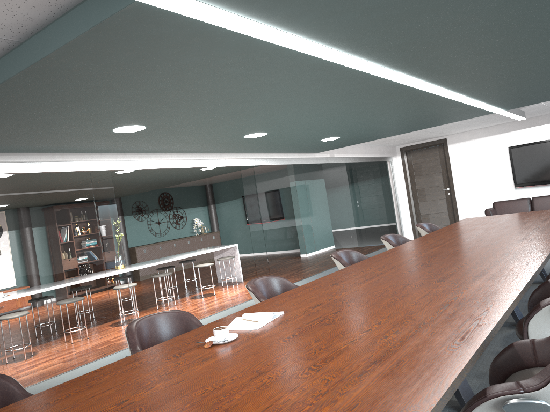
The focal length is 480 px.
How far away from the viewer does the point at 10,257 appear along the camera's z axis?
13.0 ft

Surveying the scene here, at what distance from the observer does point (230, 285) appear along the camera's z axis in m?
8.45

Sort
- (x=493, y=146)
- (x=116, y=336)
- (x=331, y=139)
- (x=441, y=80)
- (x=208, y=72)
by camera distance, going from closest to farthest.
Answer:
1. (x=208, y=72)
2. (x=441, y=80)
3. (x=116, y=336)
4. (x=331, y=139)
5. (x=493, y=146)

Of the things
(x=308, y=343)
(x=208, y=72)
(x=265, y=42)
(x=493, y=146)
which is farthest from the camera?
(x=493, y=146)

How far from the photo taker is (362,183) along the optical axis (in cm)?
933

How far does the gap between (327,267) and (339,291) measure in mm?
5182

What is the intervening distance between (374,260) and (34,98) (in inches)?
104

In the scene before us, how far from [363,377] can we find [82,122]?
268 cm

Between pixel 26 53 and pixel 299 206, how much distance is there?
560cm

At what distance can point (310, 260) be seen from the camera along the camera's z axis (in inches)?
296

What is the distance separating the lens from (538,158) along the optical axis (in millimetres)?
8962

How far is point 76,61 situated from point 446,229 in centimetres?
438

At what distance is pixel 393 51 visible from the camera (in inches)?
108

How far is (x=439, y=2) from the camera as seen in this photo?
6.90ft

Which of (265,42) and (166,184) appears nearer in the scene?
(265,42)

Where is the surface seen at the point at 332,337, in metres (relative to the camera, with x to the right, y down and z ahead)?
(0.23, 0.52, 1.88)

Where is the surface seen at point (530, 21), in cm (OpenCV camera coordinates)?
(139, -100, 258)

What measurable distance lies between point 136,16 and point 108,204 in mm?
3282

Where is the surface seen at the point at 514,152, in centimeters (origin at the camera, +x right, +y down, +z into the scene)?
(462, -104, 918)

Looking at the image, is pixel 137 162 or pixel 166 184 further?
pixel 166 184

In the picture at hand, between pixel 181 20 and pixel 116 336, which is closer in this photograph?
pixel 181 20

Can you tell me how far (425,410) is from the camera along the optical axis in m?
1.15

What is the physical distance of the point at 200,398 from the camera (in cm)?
145
